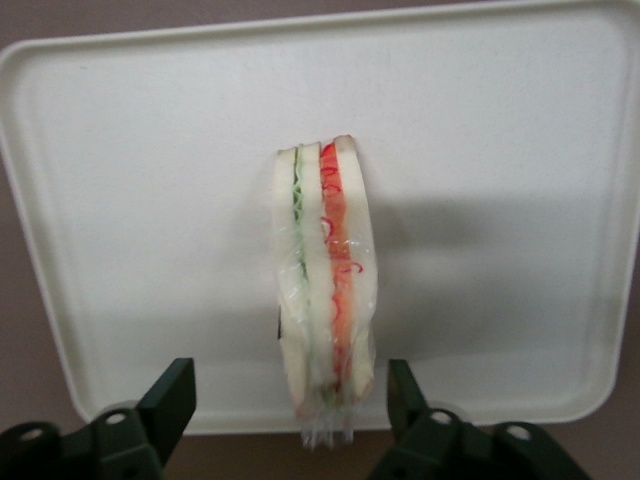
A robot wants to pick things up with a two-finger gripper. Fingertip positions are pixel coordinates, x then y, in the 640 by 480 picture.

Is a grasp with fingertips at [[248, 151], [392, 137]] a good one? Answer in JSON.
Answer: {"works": false, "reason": "slips"}

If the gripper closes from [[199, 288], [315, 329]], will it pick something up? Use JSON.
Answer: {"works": false, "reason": "finger_hits_object"}

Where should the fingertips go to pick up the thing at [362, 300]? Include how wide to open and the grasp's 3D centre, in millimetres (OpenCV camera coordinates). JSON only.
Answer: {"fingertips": [[240, 313], [416, 282]], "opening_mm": 87, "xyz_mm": [2, 26, 188]}

